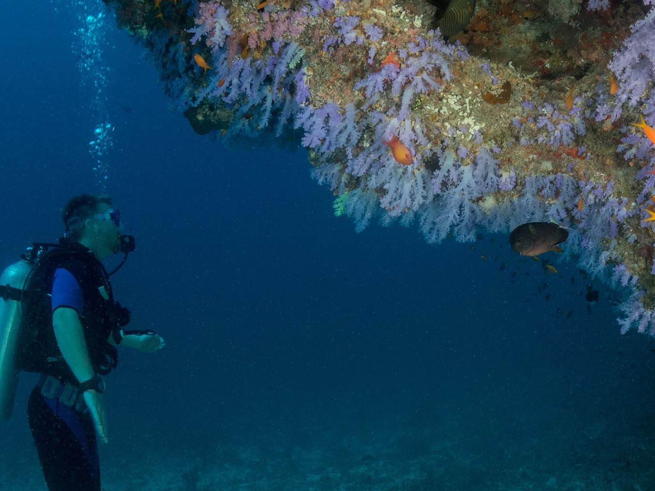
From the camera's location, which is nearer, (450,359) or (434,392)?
(434,392)

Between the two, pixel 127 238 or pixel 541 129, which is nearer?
pixel 541 129

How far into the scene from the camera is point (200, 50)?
4.71 meters

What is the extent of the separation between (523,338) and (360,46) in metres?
61.8

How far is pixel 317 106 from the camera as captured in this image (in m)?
3.68

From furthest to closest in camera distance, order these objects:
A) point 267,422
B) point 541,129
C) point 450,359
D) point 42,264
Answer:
1. point 450,359
2. point 267,422
3. point 42,264
4. point 541,129

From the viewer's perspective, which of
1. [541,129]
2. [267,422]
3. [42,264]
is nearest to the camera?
[541,129]

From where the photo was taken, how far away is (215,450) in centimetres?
1623

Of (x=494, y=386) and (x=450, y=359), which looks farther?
(x=450, y=359)

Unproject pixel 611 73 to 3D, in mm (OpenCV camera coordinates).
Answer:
(2034, -1226, 3284)

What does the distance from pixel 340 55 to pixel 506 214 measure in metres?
2.08

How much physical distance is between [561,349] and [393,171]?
1372 inches

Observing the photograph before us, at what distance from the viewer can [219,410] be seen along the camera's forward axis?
22.5m

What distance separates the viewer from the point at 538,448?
12663 millimetres

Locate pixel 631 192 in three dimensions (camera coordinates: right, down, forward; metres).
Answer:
(2.45, -0.43, 3.63)

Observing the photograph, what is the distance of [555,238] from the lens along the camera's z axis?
3383 mm

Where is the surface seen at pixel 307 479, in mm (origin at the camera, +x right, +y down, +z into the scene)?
(-540, 6677, 13136)

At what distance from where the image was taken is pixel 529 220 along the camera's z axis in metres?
4.25

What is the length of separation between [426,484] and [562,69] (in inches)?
418

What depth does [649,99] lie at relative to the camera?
118 inches

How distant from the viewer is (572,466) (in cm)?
1087

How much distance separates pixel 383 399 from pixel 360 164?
2017 cm

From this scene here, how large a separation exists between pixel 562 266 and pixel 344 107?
480 cm
